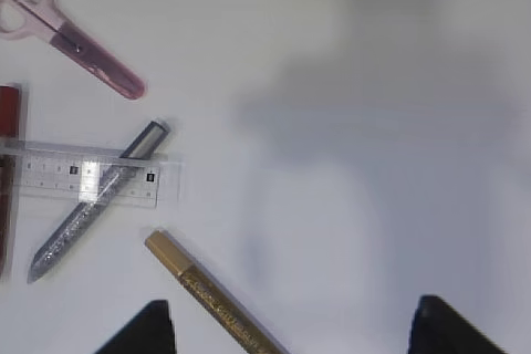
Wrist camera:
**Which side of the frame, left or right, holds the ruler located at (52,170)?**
left

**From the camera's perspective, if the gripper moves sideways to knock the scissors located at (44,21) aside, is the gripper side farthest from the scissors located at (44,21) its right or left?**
right

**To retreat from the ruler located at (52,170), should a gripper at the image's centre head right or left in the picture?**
right

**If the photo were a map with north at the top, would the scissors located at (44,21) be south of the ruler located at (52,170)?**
no

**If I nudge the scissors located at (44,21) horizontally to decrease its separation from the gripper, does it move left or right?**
right

